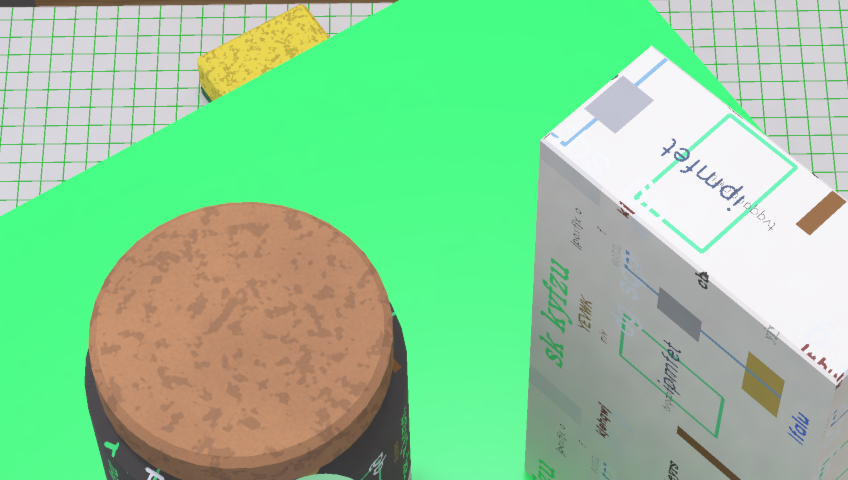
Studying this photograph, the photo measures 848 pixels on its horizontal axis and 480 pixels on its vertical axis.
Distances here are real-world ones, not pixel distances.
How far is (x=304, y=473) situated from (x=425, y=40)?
252 mm

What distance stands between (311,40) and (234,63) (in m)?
0.038

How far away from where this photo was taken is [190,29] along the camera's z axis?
127.6cm

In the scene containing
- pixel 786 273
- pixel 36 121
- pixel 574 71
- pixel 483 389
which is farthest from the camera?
pixel 36 121

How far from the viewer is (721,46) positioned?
126.7cm

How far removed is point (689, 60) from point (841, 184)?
16.14 inches

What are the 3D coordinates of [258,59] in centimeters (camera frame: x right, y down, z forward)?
(-7.7, -8.4, 123.1)

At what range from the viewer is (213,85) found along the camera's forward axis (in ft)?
4.027

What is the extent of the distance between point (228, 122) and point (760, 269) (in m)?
0.272

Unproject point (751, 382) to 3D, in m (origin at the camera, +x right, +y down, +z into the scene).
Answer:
(0.075, 0.033, 0.607)

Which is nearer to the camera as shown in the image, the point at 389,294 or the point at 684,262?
the point at 684,262

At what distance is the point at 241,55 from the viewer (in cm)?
123.3

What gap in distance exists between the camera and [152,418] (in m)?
0.611

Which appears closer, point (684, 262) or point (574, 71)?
point (684, 262)

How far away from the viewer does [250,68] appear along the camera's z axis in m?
1.229

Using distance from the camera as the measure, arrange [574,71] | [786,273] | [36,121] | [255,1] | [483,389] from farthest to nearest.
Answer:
[255,1]
[36,121]
[574,71]
[483,389]
[786,273]

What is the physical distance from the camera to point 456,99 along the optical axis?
0.826 m

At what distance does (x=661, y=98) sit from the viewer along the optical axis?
614mm

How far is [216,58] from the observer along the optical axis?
123.2 centimetres

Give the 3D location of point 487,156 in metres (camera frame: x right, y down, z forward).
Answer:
(0.020, -0.026, 0.815)

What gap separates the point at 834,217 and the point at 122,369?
16.8cm

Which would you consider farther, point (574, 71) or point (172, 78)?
point (172, 78)

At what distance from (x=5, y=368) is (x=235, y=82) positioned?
1.514 ft
